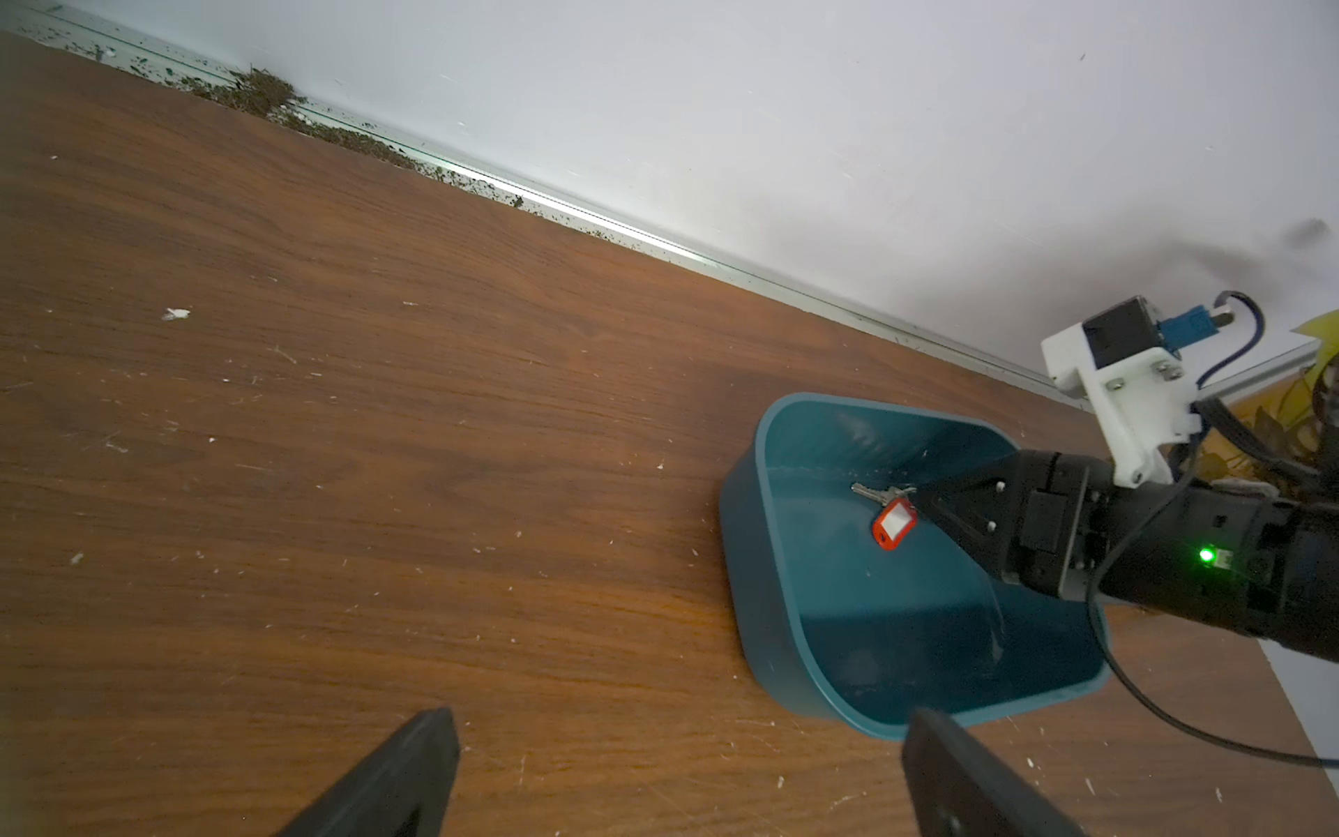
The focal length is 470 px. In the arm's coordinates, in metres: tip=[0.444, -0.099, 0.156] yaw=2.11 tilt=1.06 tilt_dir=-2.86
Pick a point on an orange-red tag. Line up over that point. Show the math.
Orange-red tag: pixel (895, 521)
Where the gripper would land: (537, 738)
Error right in the picture ~ 0.226 m
Error up in the picture ~ 0.124 m
Picture right, in the arm's axes = (cos(yaw), sin(yaw)) = (cos(2.11), sin(2.11)) = (-0.513, 0.858)
Picture up, in the arm's axes = (-sin(yaw), cos(yaw)) = (-0.858, -0.513)
Move = error right * picture right + error up * picture up = 0.226 * (-0.513, 0.858) + 0.124 * (-0.858, -0.513) = (-0.222, 0.130) m
Target = tip + move = (0.444, -0.099) + (-0.222, 0.130) = (0.222, 0.031) m
Length of the move = sqrt((-0.222)**2 + 0.130**2) = 0.257 m
Already lined up (within 0.02 m)? 0.257 >= 0.02, so no
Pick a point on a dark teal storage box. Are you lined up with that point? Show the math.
Dark teal storage box: pixel (872, 632)
Where the gripper would land: (537, 738)
Error right in the picture ~ 0.197 m
Error up in the picture ~ 0.055 m
Picture right, in the arm's axes = (cos(yaw), sin(yaw)) = (cos(2.11), sin(2.11)) = (-0.513, 0.858)
Picture up, in the arm's axes = (-sin(yaw), cos(yaw)) = (-0.858, -0.513)
Move = error right * picture right + error up * picture up = 0.197 * (-0.513, 0.858) + 0.055 * (-0.858, -0.513) = (-0.148, 0.141) m
Target = tip + move = (0.444, -0.099) + (-0.148, 0.141) = (0.296, 0.042) m
Length of the move = sqrt((-0.148)**2 + 0.141**2) = 0.204 m
Lined up (within 0.02 m)? 0.204 >= 0.02, so no
